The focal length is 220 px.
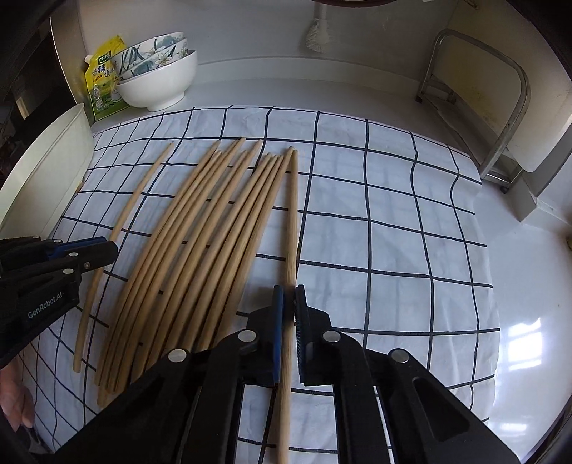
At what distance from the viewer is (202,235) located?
14.2 cm

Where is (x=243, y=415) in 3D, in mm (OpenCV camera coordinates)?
(-24, 96, 93)

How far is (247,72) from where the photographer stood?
0.945 feet

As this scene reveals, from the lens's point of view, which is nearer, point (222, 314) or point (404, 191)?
point (222, 314)

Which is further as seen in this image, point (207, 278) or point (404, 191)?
point (404, 191)

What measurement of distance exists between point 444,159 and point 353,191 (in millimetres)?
105

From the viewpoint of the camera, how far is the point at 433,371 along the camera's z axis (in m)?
0.099

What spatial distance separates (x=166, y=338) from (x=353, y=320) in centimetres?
11.3

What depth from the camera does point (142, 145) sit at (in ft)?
0.650

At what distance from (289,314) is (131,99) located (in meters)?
0.347

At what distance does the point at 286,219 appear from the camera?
154mm

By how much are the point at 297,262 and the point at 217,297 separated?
2.13 inches

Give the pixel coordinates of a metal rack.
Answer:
(501, 118)

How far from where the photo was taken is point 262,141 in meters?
0.191

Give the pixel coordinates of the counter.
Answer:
(529, 286)

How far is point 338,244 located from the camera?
144 millimetres

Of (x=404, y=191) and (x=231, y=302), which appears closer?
(x=231, y=302)

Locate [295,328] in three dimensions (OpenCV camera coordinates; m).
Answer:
(0.004, 0.048, 0.118)

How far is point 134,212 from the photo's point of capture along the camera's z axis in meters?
0.157
